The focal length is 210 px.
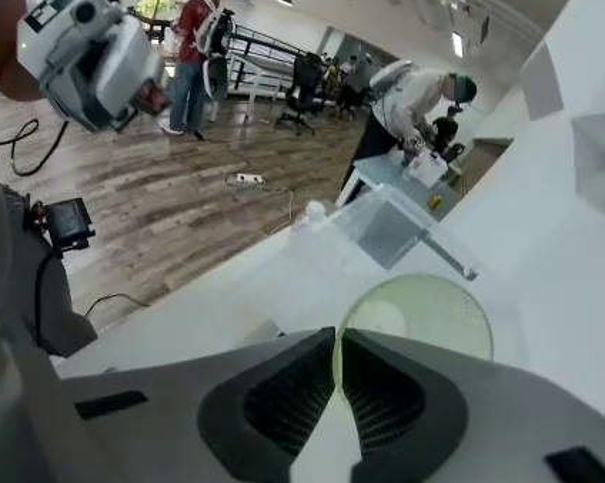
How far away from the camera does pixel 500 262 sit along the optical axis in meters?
0.488

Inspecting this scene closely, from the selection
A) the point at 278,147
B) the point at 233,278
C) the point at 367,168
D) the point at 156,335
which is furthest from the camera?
the point at 278,147

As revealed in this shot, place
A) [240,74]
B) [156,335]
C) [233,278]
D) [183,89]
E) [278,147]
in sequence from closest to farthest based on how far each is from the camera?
[156,335], [233,278], [183,89], [278,147], [240,74]

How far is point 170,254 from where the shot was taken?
125.8 centimetres

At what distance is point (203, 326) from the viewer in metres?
0.400

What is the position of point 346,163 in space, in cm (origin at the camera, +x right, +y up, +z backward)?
(62.3, 116.3, -301.5)

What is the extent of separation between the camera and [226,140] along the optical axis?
7.425 feet

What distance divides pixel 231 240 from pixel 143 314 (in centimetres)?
114.3

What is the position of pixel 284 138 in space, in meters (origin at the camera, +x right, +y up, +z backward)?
(-0.272, 1.398, -2.796)

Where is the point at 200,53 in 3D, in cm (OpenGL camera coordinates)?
(-93.8, 157.2, -142.9)

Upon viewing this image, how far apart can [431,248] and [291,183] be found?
1890 millimetres

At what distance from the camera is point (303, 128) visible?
3275 millimetres

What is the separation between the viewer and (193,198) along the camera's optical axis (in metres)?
1.590

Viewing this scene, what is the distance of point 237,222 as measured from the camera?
1604 millimetres

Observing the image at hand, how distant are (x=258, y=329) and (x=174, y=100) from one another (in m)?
2.292

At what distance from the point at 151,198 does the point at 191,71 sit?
1177 mm

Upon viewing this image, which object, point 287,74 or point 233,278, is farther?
point 287,74

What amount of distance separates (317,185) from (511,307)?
7.042 feet

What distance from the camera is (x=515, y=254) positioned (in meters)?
0.452

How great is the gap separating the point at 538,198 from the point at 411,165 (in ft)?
3.490

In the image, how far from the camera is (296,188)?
7.045 feet

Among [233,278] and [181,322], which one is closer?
[181,322]

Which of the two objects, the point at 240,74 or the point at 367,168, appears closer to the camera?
the point at 367,168
